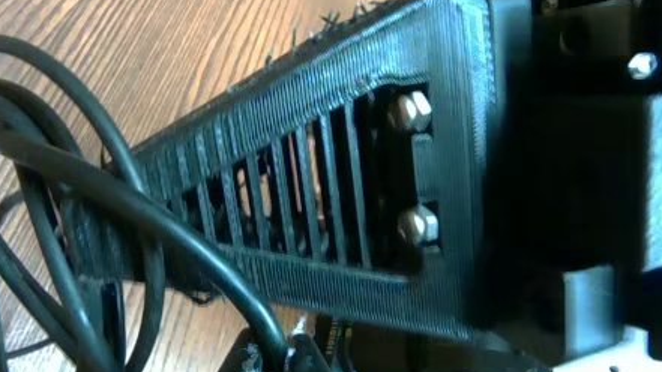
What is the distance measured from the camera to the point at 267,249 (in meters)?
0.091

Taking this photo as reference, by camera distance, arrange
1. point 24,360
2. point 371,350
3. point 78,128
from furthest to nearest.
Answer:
point 371,350
point 78,128
point 24,360

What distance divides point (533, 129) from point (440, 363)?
0.268 metres

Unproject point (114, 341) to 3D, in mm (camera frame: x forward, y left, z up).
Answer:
(94, 43, -31)

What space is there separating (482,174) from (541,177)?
0.012 metres

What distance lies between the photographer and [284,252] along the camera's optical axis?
91 mm

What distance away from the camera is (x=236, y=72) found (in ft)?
1.314

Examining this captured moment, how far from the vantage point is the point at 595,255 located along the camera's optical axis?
0.281 ft

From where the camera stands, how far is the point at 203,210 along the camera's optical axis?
0.279 feet

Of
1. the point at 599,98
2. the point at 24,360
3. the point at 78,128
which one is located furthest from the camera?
the point at 78,128

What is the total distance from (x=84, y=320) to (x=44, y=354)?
0.642 ft

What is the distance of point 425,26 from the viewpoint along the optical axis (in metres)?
0.082

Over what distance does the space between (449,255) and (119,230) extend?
0.061 metres

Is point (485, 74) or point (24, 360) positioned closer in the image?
point (485, 74)

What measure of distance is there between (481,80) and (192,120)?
0.050 meters

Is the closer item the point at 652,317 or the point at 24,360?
the point at 652,317

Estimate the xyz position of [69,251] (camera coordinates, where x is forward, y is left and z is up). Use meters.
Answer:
(0.086, 0.049, -0.012)

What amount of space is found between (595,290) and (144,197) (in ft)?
0.252

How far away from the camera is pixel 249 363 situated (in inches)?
2.99

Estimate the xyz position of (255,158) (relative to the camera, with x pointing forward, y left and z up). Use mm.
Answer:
(85, 13, 5)

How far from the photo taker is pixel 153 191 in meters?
0.084

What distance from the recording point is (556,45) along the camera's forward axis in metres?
0.090

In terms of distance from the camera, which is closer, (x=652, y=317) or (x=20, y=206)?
(x=652, y=317)
